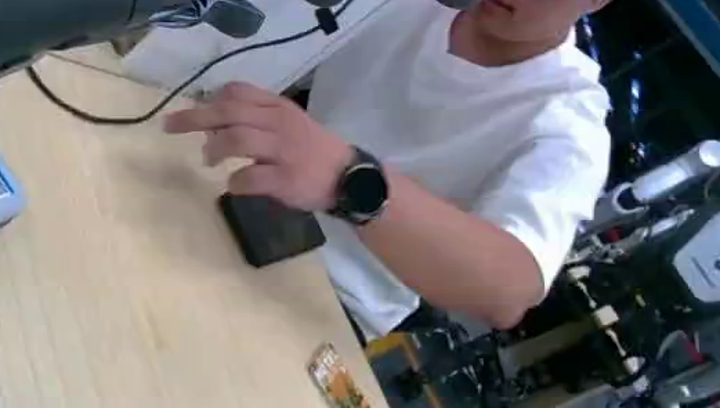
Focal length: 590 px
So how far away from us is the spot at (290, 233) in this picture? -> around 64.0 centimeters
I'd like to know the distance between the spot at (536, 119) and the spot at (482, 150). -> around 7.0 centimeters
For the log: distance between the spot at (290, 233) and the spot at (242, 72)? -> around 17.7 centimeters
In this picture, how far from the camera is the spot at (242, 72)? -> around 58.6 centimeters
